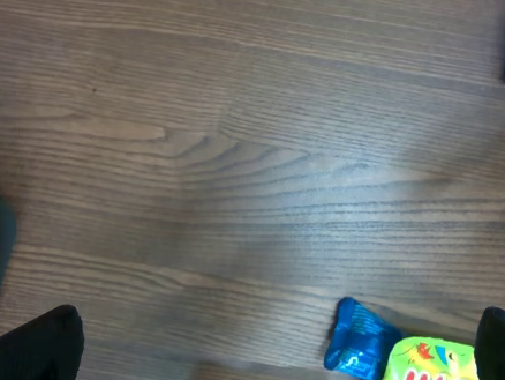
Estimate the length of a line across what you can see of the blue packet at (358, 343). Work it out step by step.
Real span ~ 5.3 cm
Edge pixels: (344, 372), (373, 314)
Span in pixels = sqrt((373 - 344)**2 + (372 - 314)**2) = 65 px
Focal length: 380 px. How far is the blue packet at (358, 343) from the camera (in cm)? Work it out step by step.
Distance from the camera = focal length * real span / span in pixels = 380 * 5.3 / 65 = 31.0 cm
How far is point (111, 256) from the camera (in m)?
0.33
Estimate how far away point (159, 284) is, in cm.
33.2
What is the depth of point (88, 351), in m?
0.33
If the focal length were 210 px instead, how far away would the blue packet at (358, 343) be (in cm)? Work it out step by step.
Distance from the camera = focal length * real span / span in pixels = 210 * 5.3 / 65 = 17.1 cm
